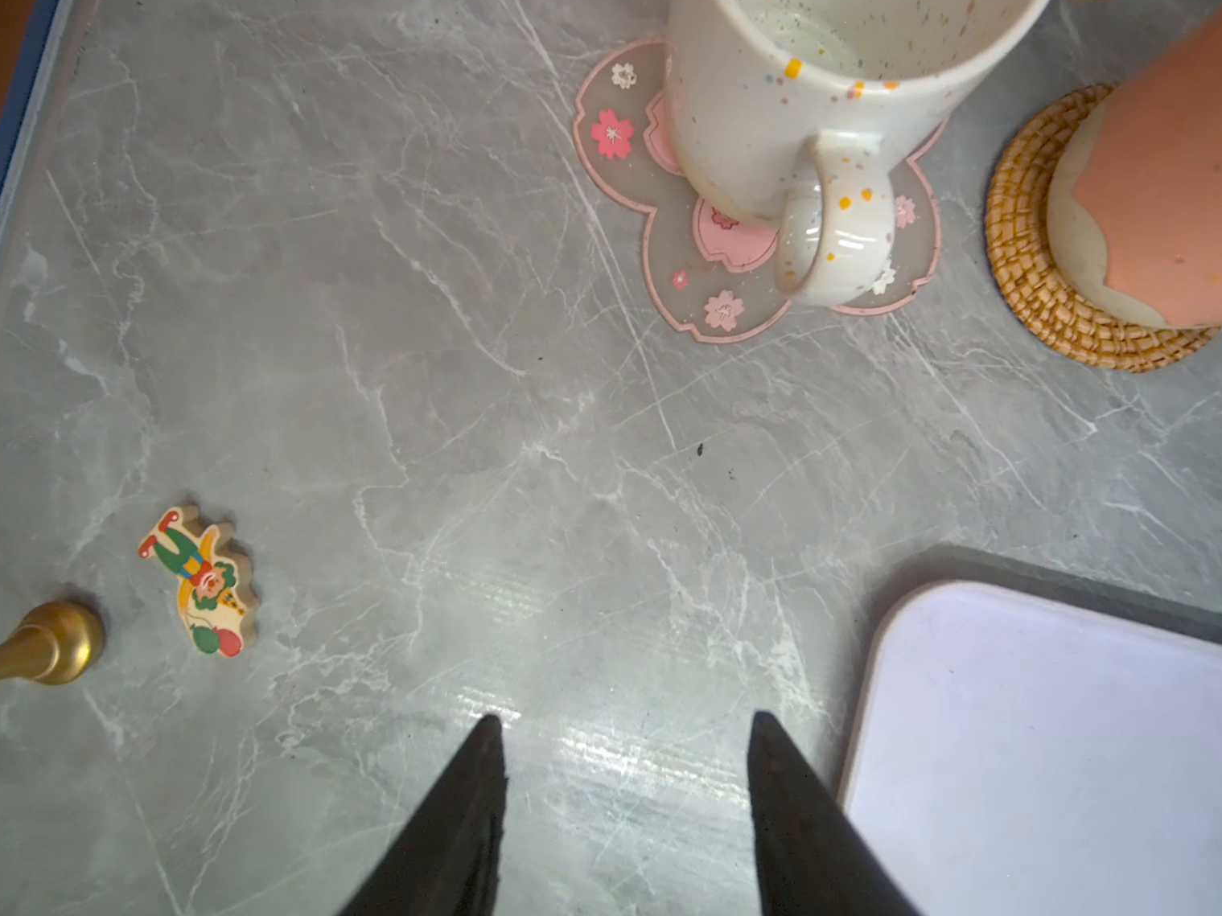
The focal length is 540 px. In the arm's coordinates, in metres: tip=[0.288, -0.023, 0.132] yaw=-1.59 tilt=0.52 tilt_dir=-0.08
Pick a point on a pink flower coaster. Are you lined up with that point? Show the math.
Pink flower coaster: at (719, 300)
Going straight down, the gripper lands at: (621, 592)
Error right in the image ~ 0.040 m
Error up in the image ~ 0.108 m
Image right, in the arm's axes = (cos(yaw), sin(yaw)) = (cos(-1.59), sin(-1.59)) = (-0.019, -1.000)
Image up, in the arm's axes = (-sin(yaw), cos(yaw)) = (1.000, -0.019)
Move = error right * image right + error up * image up = 0.040 * (-0.019, -1.000) + 0.108 * (1.000, -0.019) = (0.107, -0.042) m
New position = tip + move = (0.288, -0.023) + (0.107, -0.042) = (0.395, -0.065) m
Distance to move = sqrt(0.107**2 + (-0.042)**2) = 0.115 m
Lined up (within 0.02 m)? 0.115 >= 0.02, so no
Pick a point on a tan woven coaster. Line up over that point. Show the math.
Tan woven coaster: at (1078, 330)
Going straight down, the gripper lands at: (621, 592)
Error right in the image ~ 0.181 m
Error up in the image ~ 0.095 m
Image right, in the arm's axes = (cos(yaw), sin(yaw)) = (cos(-1.59), sin(-1.59)) = (-0.019, -1.000)
Image up, in the arm's axes = (-sin(yaw), cos(yaw)) = (1.000, -0.019)
Move = error right * image right + error up * image up = 0.181 * (-0.019, -1.000) + 0.095 * (1.000, -0.019) = (0.092, -0.183) m
New position = tip + move = (0.288, -0.023) + (0.092, -0.183) = (0.380, -0.206) m
Distance to move = sqrt(0.092**2 + (-0.183)**2) = 0.205 m
Lined up before moving (within 0.02 m)? 0.205 >= 0.02, so no
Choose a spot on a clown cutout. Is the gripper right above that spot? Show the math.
Clown cutout: at (215, 601)
Going straight down, the gripper lands at: (621, 592)
Error right in the image ~ -0.154 m
Error up in the image ~ -0.001 m
Image right, in the arm's axes = (cos(yaw), sin(yaw)) = (cos(-1.59), sin(-1.59)) = (-0.019, -1.000)
Image up, in the arm's axes = (-sin(yaw), cos(yaw)) = (1.000, -0.019)
Move = error right * image right + error up * image up = -0.154 * (-0.019, -1.000) + (-0.001) * (1.000, -0.019) = (0.002, 0.154) m
New position = tip + move = (0.288, -0.023) + (0.002, 0.154) = (0.290, 0.131) m
Distance to move = sqrt(0.002**2 + 0.154**2) = 0.154 m
Lined up (within 0.02 m)? 0.154 >= 0.02, so no
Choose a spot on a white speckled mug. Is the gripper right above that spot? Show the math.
White speckled mug: at (832, 102)
Going straight down, the gripper lands at: (621, 592)
Error right in the image ~ 0.049 m
Error up in the image ~ 0.125 m
Image right, in the arm's axes = (cos(yaw), sin(yaw)) = (cos(-1.59), sin(-1.59)) = (-0.019, -1.000)
Image up, in the arm's axes = (-sin(yaw), cos(yaw)) = (1.000, -0.019)
Move = error right * image right + error up * image up = 0.049 * (-0.019, -1.000) + 0.125 * (1.000, -0.019) = (0.124, -0.051) m
New position = tip + move = (0.288, -0.023) + (0.124, -0.051) = (0.412, -0.074) m
Distance to move = sqrt(0.124**2 + (-0.051)**2) = 0.134 m
Lined up (within 0.02 m)? 0.134 >= 0.02, so no
